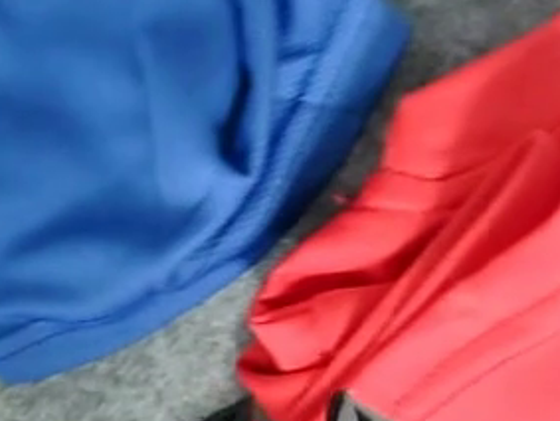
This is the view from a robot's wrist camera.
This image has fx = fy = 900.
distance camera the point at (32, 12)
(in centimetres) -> approximately 17.3 cm
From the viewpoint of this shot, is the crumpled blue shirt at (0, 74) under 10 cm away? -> nope
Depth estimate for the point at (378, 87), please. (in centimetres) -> approximately 18.7 cm
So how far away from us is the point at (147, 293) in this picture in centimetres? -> approximately 18.4 cm
